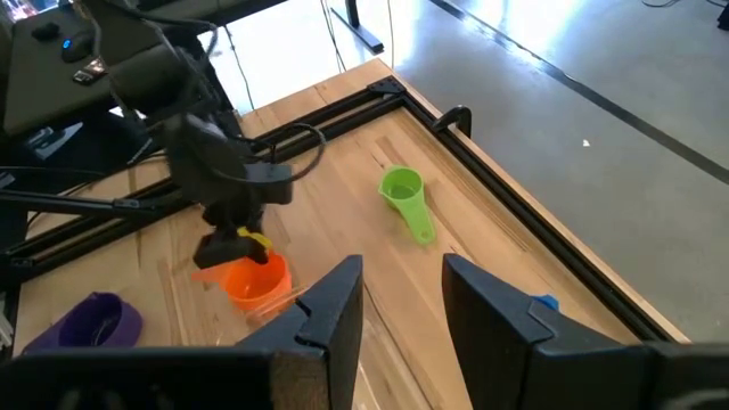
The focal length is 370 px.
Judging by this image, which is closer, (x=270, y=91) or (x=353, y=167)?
(x=353, y=167)

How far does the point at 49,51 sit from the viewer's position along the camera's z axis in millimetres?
938

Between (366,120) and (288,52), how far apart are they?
2.039 m

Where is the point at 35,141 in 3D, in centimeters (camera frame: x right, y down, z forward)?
(-109.5, -21.0, 118.9)

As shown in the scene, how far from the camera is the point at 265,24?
2.766 metres

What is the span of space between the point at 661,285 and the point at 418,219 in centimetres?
124.0

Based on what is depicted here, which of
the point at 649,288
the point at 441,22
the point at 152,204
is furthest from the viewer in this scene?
the point at 441,22

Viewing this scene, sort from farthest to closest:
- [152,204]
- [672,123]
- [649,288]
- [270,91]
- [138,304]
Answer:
1. [270,91]
2. [672,123]
3. [649,288]
4. [152,204]
5. [138,304]

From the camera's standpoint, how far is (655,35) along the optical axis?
2.126m

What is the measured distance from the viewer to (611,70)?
200.1cm

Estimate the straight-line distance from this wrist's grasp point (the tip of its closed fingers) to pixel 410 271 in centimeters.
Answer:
41.6

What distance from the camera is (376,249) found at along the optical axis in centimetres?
54.4

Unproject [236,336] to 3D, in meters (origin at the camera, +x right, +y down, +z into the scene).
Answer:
(-0.182, 0.175, 0.493)

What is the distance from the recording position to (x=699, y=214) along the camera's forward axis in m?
1.424

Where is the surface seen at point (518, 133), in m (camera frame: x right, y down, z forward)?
(0.728, -0.359, 1.823)

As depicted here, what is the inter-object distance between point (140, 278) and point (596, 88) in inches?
86.22

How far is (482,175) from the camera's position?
59.0 cm

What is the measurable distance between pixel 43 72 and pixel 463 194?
3.374 ft

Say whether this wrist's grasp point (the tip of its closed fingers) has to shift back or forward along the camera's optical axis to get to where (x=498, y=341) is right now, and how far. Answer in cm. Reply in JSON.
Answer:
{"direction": "back", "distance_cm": 3.9}

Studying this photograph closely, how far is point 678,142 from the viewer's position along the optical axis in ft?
5.397

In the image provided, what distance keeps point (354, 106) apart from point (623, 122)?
1.633 m

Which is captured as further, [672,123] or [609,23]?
[609,23]

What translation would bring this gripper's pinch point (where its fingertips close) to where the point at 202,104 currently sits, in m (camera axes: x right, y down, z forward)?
(-0.176, -0.118, 0.248)

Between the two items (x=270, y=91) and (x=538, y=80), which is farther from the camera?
(x=270, y=91)

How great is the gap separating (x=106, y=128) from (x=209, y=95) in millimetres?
1107

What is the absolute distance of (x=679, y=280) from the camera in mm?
1284

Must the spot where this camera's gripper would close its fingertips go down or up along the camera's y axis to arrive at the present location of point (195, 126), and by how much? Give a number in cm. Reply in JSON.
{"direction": "up", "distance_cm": 8.7}
